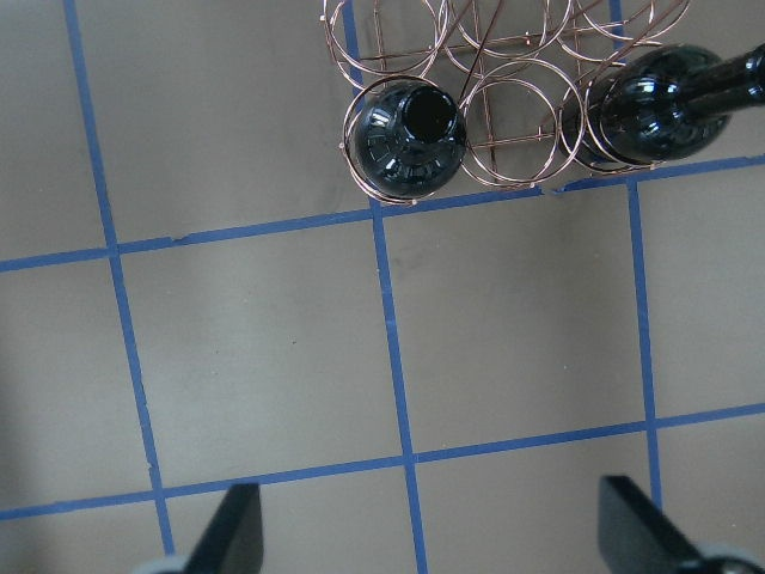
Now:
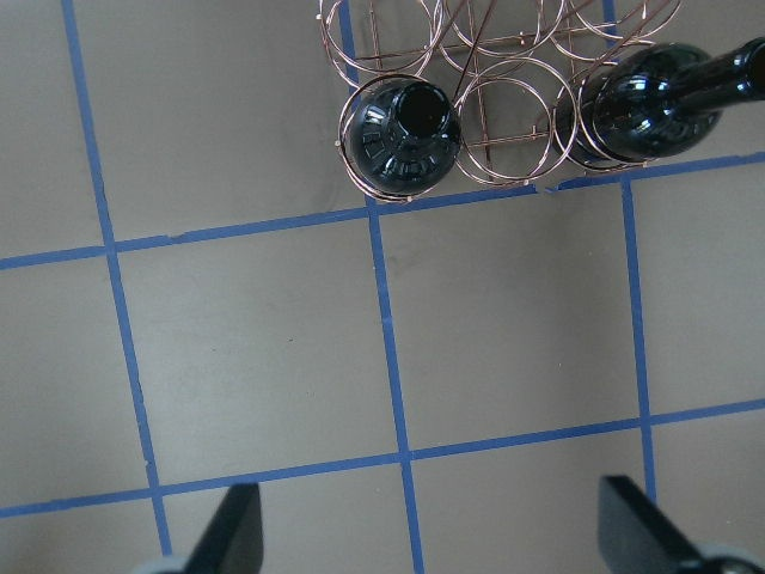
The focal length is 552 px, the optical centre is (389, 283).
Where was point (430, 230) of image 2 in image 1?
[435, 232]
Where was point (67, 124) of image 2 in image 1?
[69, 126]
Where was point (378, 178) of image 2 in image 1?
[382, 181]
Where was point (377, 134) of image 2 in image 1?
[382, 137]
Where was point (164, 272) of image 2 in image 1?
[167, 273]
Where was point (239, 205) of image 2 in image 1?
[242, 206]
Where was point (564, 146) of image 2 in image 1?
[571, 148]
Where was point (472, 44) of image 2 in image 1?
[478, 46]
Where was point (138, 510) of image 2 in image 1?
[140, 512]
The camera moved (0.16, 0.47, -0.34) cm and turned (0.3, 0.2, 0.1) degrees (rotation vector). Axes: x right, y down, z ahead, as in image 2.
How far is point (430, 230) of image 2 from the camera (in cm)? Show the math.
Match in image 1: (435, 232)
Lens distortion: small
With the camera's turn undone = (435, 232) rotated by (-0.3, -0.2, -0.1) degrees = (433, 235)
Parallax in y = 235 - 230 = 5 px, too small to triangulate
Estimated depth ~ 51.7 cm
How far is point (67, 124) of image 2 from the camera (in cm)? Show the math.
Match in image 1: (69, 126)
Lens distortion: small
With the camera's turn undone = (69, 126) rotated by (-0.3, -0.2, -0.1) degrees = (67, 129)
Parallax in y = 129 - 124 = 5 px, too small to triangulate
Estimated depth ~ 49.8 cm
